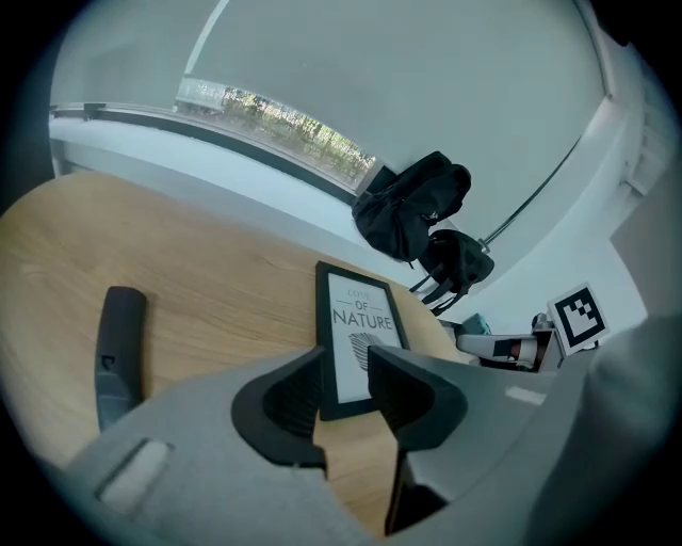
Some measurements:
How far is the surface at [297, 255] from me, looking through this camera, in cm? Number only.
25.9
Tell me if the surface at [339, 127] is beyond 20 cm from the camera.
yes
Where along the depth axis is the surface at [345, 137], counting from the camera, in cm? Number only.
46.8
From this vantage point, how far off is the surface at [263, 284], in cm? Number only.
19.1
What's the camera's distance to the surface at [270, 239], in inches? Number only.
9.6
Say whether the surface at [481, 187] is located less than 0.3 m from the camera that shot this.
no
